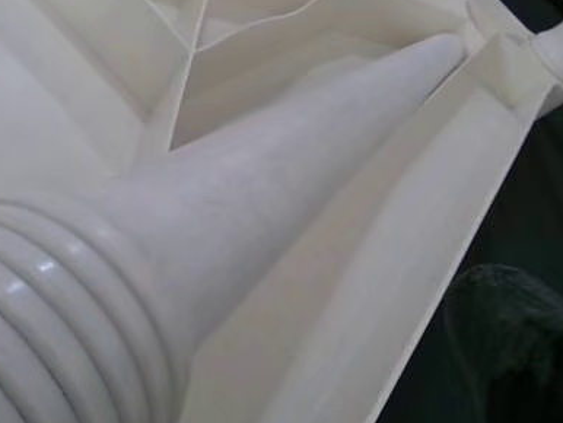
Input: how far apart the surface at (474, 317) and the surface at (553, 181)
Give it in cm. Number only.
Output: 32.2
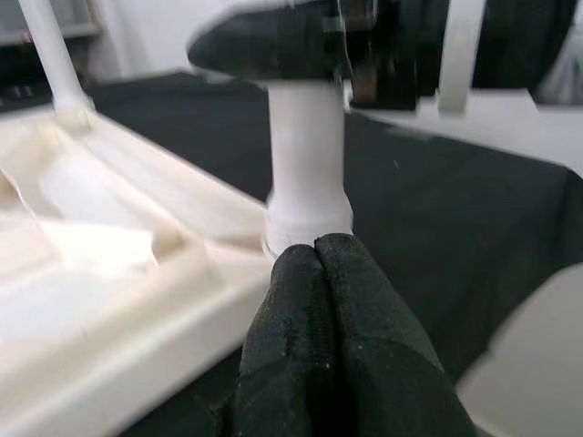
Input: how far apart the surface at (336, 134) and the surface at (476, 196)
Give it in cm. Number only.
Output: 26.0
